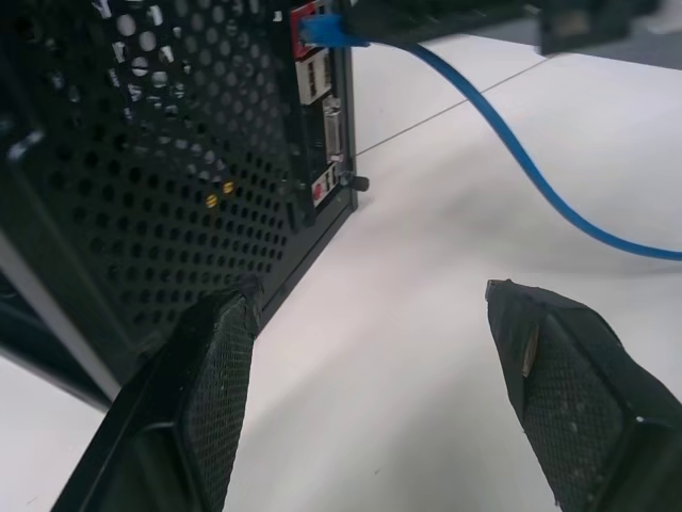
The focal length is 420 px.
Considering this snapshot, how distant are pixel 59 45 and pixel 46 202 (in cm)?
3.8

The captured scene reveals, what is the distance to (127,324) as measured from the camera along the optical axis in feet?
0.459

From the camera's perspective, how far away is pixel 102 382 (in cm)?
14.4

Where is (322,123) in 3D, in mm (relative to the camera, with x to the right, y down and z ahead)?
(-10, -71, 221)

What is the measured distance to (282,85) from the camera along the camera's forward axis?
182 mm

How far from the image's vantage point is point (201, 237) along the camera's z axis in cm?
16.4

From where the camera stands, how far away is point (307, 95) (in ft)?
0.657

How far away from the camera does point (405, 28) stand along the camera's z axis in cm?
15.8

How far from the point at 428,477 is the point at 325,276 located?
0.126 metres

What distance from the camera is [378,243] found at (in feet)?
0.880

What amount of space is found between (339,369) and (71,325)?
0.115 metres

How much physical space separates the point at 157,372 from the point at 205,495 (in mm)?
21

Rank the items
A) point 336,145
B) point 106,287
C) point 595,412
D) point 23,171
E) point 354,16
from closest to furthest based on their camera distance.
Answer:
point 595,412 → point 23,171 → point 106,287 → point 354,16 → point 336,145

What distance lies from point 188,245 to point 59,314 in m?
0.050

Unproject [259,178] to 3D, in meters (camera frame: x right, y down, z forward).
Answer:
(-0.036, -0.035, 0.186)

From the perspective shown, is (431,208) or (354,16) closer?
(354,16)

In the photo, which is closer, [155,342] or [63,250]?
[63,250]

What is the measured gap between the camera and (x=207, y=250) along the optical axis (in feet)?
0.552

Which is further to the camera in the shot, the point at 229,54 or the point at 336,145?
the point at 336,145

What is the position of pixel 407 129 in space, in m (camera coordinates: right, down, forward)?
(0.058, -0.113, 0.368)

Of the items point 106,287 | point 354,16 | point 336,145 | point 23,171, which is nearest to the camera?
point 23,171

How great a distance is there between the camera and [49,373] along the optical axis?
0.666 feet

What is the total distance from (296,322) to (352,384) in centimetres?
5.0
